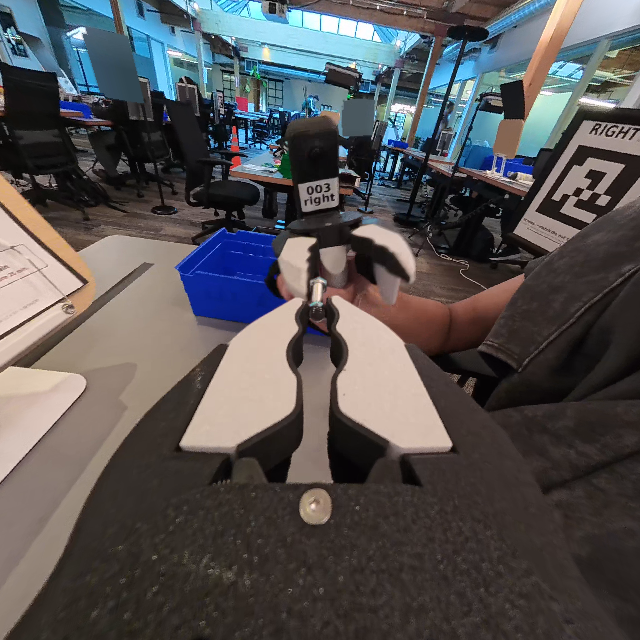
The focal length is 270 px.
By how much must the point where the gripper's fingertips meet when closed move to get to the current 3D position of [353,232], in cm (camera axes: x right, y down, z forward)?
(2.9, -6.4, 8.2)

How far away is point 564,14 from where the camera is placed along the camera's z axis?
8.952 feet

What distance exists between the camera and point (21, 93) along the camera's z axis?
1.85 meters

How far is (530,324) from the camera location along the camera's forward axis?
0.35 m

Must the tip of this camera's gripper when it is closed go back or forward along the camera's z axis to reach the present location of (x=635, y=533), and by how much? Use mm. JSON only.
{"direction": "forward", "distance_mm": 70}

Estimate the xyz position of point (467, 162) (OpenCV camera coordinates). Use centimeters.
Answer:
(155.3, -166.6, 283.4)

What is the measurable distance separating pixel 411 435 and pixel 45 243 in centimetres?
41.7

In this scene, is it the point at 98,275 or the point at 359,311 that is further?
the point at 98,275

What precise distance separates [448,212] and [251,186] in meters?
2.81

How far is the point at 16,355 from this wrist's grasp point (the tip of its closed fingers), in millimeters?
284

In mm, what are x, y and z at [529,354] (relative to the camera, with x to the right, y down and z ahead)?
(272, 44, 349)

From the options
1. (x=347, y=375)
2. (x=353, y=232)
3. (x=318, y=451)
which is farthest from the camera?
(x=318, y=451)

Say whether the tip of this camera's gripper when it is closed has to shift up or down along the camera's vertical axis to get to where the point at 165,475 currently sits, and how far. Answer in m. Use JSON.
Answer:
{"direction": "down", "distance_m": 0.043}

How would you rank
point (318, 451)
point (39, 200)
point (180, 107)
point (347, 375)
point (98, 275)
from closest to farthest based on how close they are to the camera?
point (347, 375)
point (318, 451)
point (98, 275)
point (180, 107)
point (39, 200)

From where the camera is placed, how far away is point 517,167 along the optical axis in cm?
230.9

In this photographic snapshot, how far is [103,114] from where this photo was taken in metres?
2.73

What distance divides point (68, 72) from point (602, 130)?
7494mm

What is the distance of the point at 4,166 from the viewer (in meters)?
2.05

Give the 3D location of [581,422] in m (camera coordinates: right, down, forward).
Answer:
(0.270, 0.106, 0.278)

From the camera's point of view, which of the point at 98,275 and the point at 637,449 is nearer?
the point at 637,449

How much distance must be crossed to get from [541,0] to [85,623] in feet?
20.73

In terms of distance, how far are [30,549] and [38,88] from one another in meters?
3.07

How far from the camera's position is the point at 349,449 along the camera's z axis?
72 mm

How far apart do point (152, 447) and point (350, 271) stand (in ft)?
0.73

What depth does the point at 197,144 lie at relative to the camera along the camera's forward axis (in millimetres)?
2043

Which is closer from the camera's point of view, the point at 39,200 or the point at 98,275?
the point at 98,275

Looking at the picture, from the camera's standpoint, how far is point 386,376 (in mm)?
82
